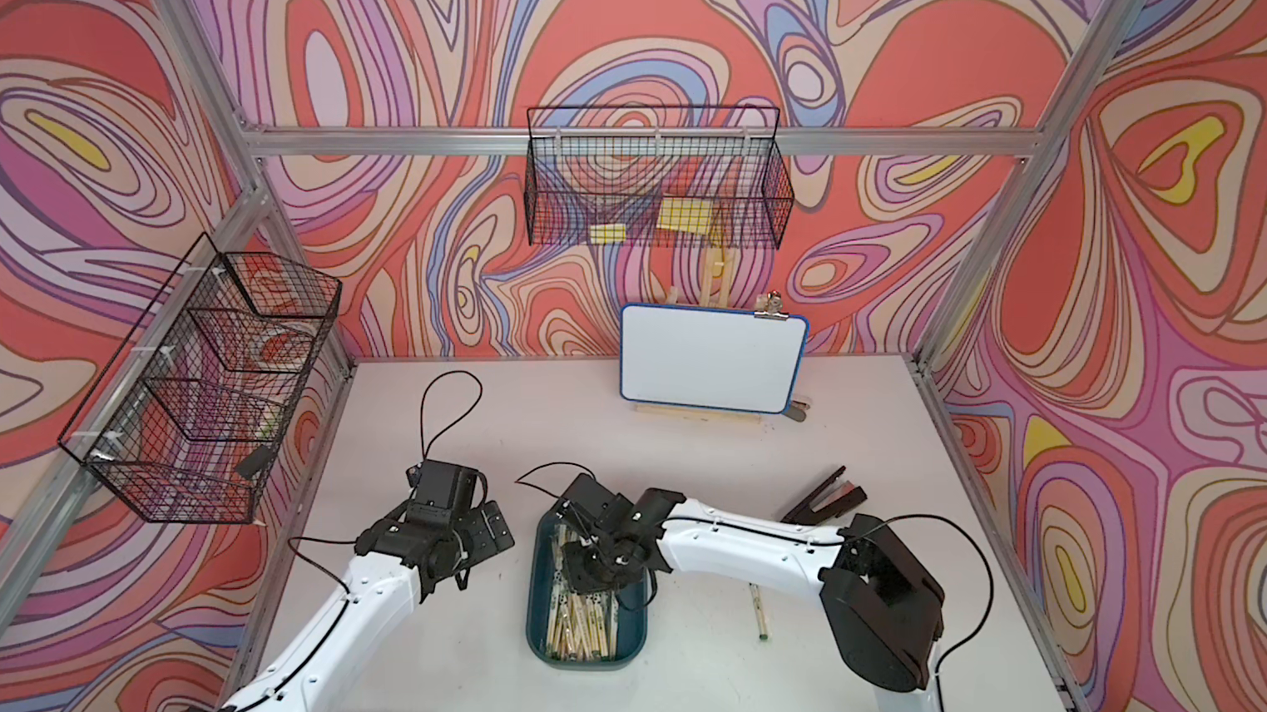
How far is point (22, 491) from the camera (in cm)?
59.1
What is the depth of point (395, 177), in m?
0.974
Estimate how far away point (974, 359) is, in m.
1.108
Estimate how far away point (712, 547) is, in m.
0.581
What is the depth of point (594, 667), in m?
0.828
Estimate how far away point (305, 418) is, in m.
1.139
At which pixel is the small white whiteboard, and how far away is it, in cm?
(723, 358), 99.9 cm
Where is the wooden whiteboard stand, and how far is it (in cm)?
(715, 279), 93.6 cm
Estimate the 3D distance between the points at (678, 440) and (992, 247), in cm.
62.9
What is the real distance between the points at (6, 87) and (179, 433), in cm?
37.6
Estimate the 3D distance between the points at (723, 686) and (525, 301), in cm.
74.8
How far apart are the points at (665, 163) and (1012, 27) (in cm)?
48.9
